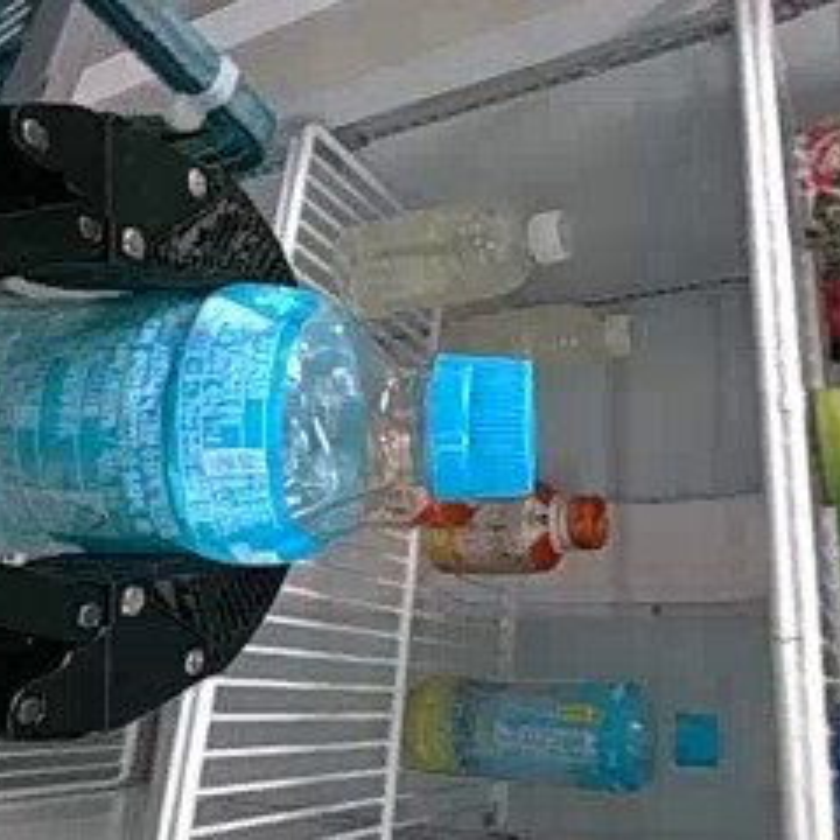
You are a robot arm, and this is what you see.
Input: Along its longest axis, how long is the bottle at (x=449, y=253), in centimeters? No need to be exact. Spell it out.
Output: fifteen centimetres
Input: Do you know how wide the bottle at (x=449, y=253) is, in centimeters? No need to be exact. Spell it out.
Output: six centimetres
Input: Camera distance of the bottle at (x=449, y=253), in centimeters? No need to be exact. Spell it out.
Output: forty-six centimetres
